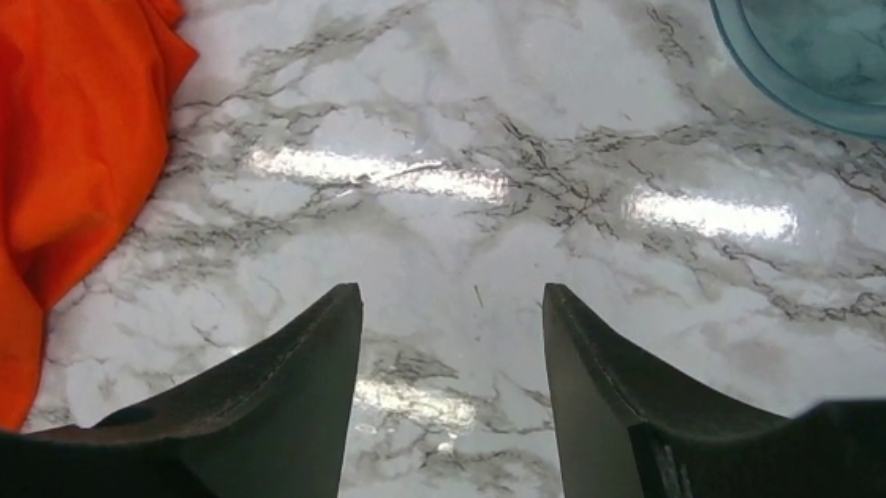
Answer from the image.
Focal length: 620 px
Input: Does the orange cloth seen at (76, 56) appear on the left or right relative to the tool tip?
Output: Left
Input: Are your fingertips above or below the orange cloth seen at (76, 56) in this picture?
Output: Below
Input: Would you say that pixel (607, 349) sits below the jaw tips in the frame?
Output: Yes
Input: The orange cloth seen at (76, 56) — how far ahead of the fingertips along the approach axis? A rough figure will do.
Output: About 0.25 m
